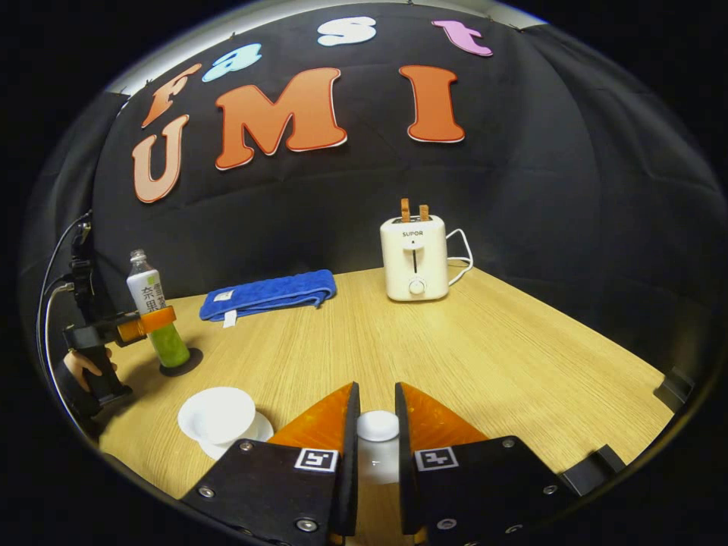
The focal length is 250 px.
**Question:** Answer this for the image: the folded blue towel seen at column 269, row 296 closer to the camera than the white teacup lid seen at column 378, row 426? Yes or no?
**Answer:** no

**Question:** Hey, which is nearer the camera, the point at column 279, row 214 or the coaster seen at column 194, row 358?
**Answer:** the coaster seen at column 194, row 358

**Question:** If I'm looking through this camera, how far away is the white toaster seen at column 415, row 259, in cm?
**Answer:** 47.0 centimeters

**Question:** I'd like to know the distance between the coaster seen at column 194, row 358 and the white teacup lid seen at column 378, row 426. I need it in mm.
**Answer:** 418 millimeters

